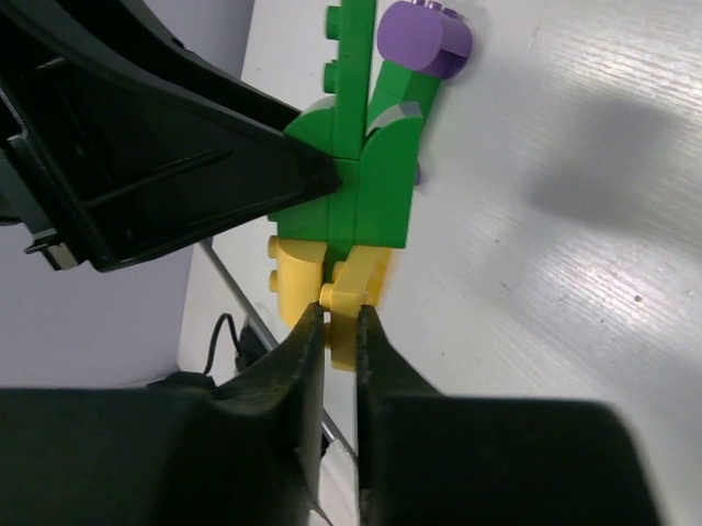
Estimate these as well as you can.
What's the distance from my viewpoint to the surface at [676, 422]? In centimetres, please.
21.2 cm
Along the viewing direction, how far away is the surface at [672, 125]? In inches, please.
8.0 in
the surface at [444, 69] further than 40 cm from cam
No
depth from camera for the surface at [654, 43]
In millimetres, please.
206 mm
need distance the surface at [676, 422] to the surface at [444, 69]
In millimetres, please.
245 mm
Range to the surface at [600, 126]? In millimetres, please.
227 mm
